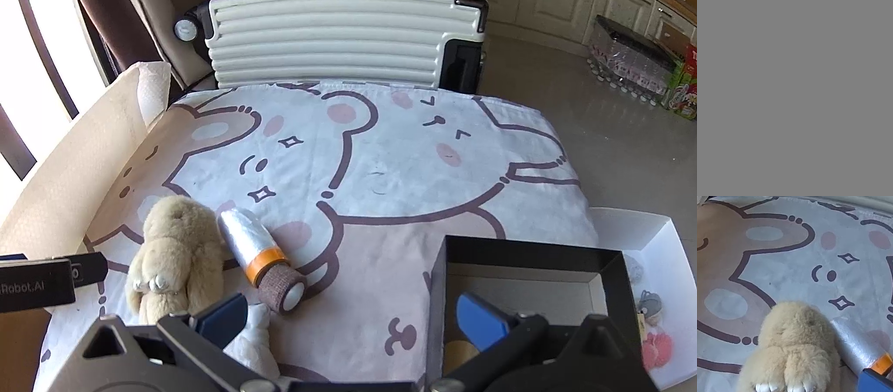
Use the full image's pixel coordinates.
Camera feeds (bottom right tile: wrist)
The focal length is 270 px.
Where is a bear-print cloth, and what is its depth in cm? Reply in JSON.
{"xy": [806, 268], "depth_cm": 42.3}
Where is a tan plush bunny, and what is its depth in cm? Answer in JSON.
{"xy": [792, 370], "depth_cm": 24.6}
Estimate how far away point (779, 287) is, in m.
0.399
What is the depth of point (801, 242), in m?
0.463
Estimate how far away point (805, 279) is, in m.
0.410
